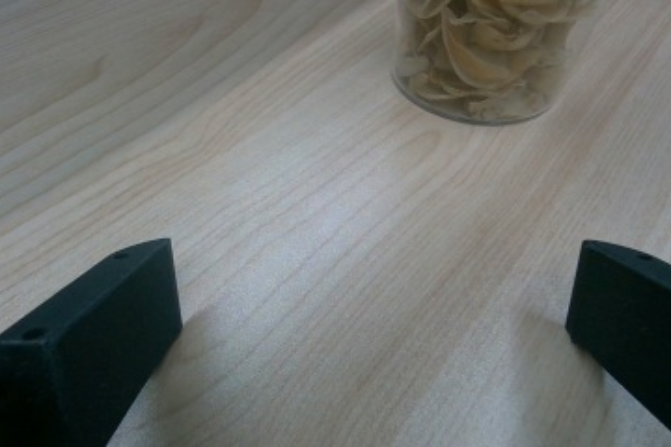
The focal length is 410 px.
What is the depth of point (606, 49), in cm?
21.5
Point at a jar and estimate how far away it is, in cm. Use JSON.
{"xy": [483, 56], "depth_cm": 15.6}
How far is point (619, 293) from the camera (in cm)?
8.1
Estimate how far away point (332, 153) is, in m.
0.166
